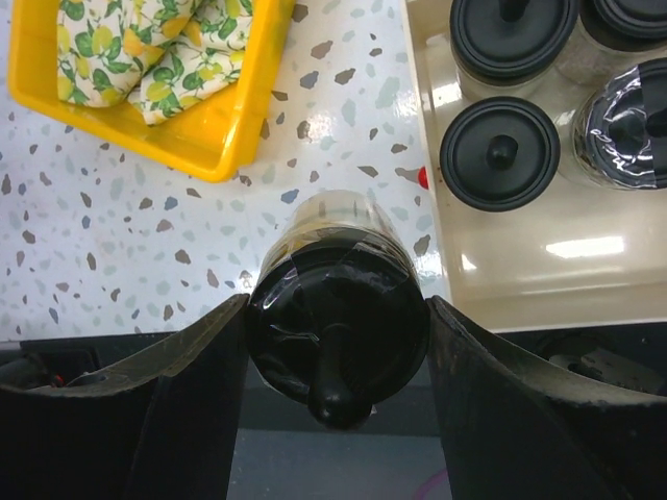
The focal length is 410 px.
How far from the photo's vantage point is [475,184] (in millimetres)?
227

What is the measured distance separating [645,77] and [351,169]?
21.5 cm

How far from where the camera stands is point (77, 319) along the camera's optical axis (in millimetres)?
494

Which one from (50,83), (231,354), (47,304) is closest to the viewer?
(231,354)

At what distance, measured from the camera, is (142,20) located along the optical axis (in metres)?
0.331

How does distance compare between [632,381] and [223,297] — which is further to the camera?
[223,297]

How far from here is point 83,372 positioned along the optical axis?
0.496m

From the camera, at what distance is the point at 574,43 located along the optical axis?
0.240 m

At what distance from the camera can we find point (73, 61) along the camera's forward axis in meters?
0.377

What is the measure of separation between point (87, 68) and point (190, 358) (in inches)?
15.73

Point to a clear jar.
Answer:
(339, 354)

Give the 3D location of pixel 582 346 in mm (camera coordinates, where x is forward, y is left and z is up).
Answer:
(310, -183, -69)

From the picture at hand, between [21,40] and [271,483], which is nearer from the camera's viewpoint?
[21,40]

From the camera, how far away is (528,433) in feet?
0.220

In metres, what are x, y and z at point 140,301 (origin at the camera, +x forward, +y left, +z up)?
(0.459, 0.227, -0.051)

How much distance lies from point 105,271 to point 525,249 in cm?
44.1

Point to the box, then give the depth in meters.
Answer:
[521, 280], 0.330 meters

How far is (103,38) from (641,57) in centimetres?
41.0

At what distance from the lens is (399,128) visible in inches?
13.39
